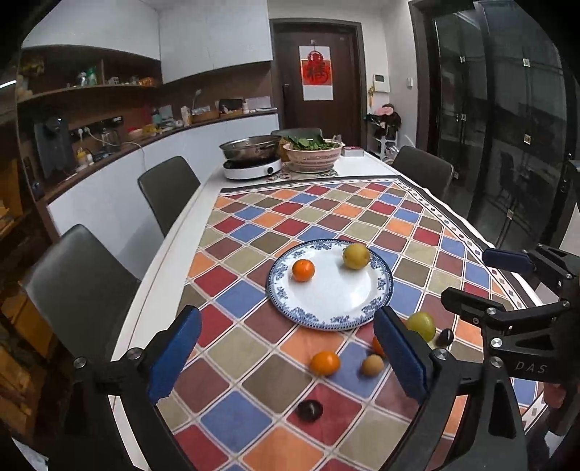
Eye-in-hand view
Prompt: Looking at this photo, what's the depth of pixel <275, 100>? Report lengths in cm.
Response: Around 185.1 centimeters.

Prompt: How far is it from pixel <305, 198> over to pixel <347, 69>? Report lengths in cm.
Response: Around 222.2 centimeters.

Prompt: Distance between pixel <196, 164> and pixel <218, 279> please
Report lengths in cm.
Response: Around 183.3 centimeters.

